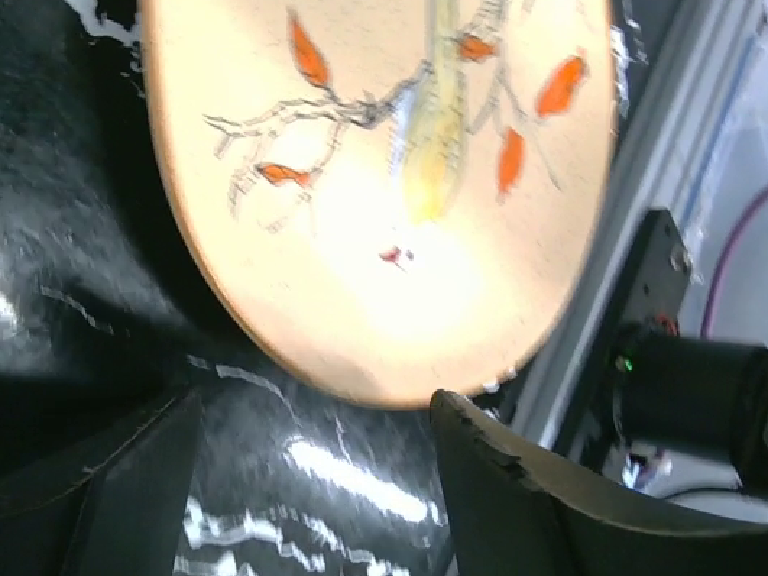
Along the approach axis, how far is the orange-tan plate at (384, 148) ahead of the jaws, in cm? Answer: 7.8 cm
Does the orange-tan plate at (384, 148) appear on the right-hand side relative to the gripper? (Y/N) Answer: Y
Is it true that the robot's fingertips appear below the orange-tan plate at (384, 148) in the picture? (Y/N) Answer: Y
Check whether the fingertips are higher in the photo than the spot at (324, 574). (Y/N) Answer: Y
